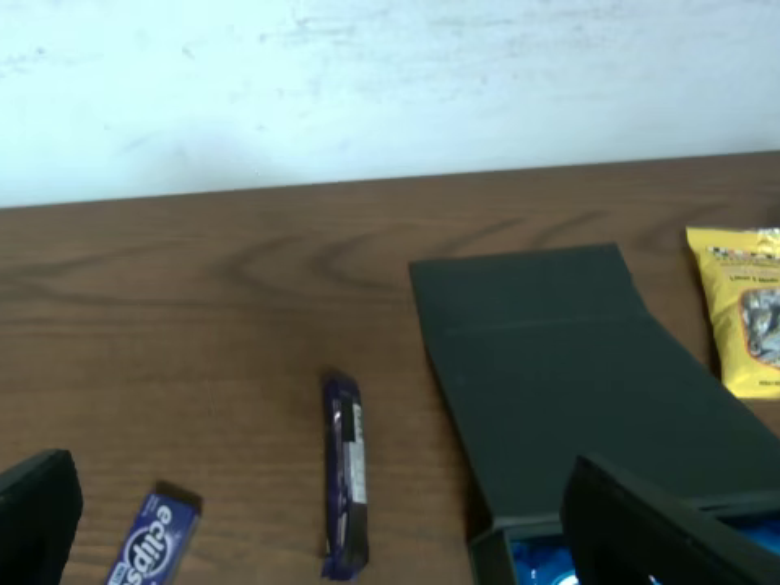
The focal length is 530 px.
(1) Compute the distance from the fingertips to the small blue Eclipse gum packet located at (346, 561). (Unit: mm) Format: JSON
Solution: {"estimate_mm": 289}
